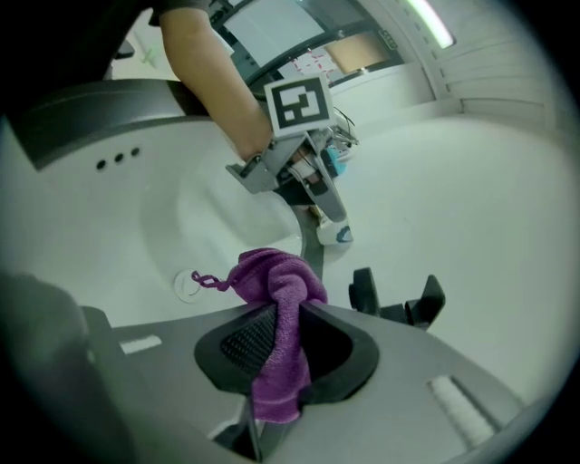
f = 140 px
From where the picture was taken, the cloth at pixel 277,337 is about 83 mm away.
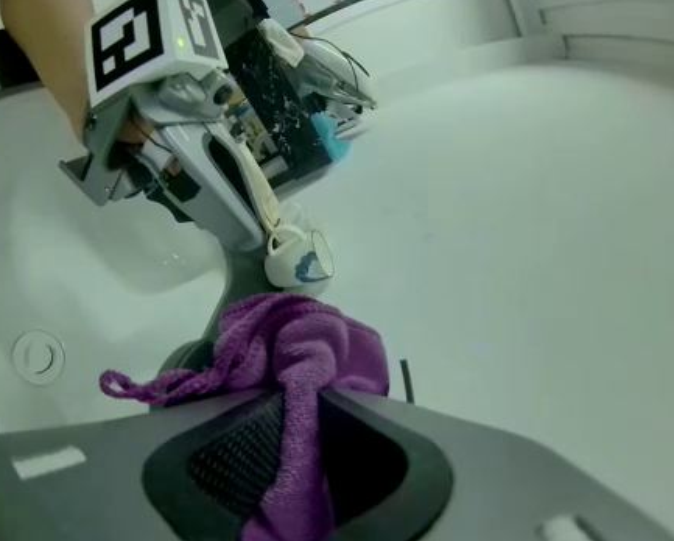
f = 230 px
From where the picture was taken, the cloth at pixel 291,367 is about 100 mm away.
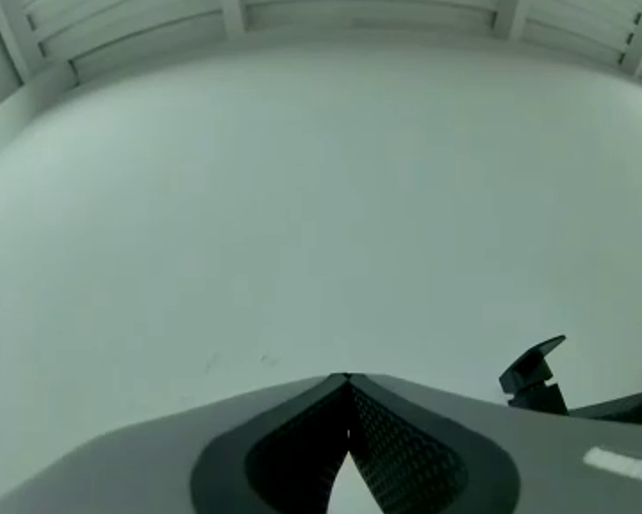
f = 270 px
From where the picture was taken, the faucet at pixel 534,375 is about 204 mm away.
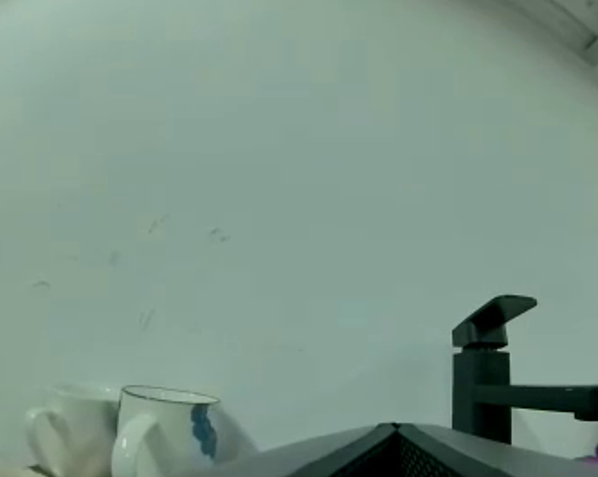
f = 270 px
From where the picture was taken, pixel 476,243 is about 310 mm away.
